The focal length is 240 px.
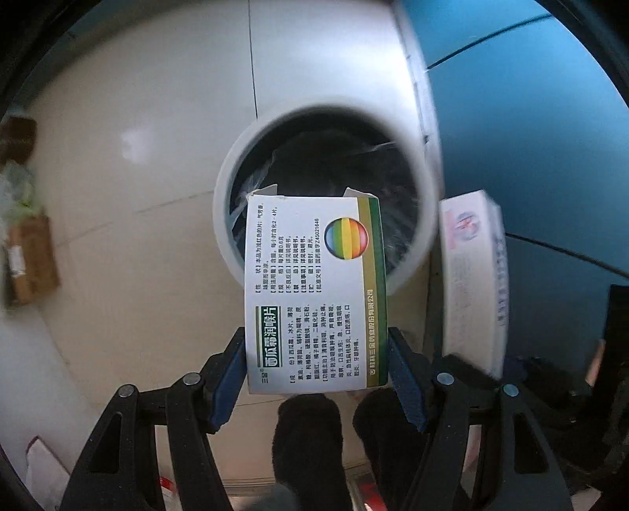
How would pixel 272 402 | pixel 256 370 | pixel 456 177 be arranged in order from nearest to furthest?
pixel 256 370 → pixel 456 177 → pixel 272 402

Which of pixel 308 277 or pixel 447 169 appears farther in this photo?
pixel 447 169

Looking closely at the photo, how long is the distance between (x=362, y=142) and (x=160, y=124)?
43.7cm

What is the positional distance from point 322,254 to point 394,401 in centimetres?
54.9

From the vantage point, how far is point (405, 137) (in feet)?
0.717

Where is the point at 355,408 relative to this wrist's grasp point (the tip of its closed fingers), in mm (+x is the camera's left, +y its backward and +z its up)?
(-120, -484, -388)

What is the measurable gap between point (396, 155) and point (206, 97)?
0.419 m

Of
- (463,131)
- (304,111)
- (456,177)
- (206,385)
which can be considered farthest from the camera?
(456,177)

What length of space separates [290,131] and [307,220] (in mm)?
191

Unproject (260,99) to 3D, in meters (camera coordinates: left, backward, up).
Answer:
(0.114, -0.403, 0.350)

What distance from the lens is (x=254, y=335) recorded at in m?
0.104

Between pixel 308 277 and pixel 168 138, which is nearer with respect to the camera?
pixel 308 277

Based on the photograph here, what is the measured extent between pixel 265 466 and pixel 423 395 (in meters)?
1.092

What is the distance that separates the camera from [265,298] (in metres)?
0.107

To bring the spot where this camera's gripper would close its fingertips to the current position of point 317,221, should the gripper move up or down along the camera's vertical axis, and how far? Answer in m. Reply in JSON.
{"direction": "up", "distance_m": 0.057}

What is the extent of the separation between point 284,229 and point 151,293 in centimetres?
52.6

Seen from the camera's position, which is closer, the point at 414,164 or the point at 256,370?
the point at 256,370

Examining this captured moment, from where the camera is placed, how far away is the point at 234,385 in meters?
0.086

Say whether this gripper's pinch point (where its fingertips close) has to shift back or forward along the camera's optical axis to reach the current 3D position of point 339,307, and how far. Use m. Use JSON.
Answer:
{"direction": "back", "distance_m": 0.021}

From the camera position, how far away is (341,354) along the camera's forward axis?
10.6 centimetres

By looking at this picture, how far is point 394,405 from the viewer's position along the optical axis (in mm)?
490

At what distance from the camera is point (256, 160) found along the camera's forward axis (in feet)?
0.817

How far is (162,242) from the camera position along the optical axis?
0.448 meters

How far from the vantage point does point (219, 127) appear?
0.405 meters

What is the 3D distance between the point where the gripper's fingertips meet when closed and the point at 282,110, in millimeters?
208

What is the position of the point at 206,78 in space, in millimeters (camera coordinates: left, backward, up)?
(237, -359, 412)

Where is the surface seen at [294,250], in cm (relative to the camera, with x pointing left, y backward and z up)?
(1.0, -11.2, 0.7)
